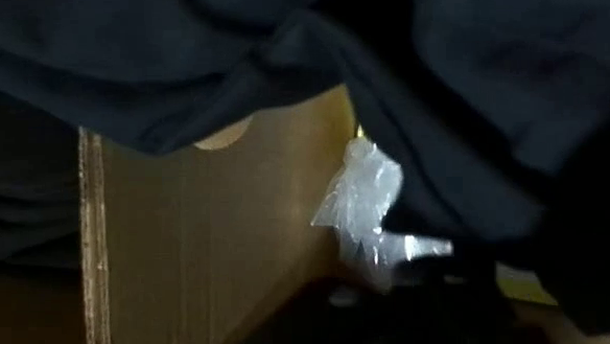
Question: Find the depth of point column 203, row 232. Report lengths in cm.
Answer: 30.8 centimeters

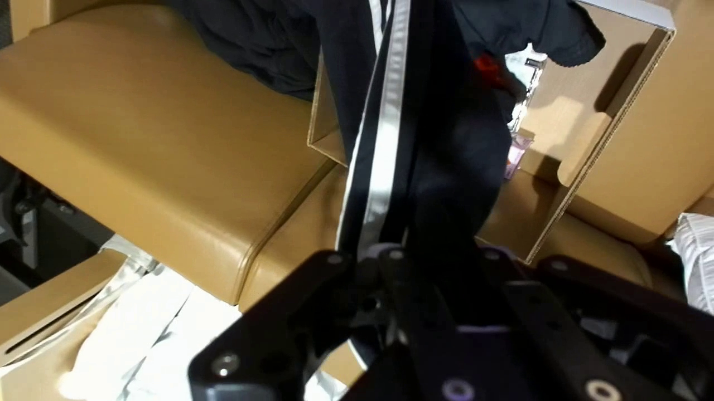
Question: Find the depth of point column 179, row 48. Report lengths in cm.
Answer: 77.2 centimeters

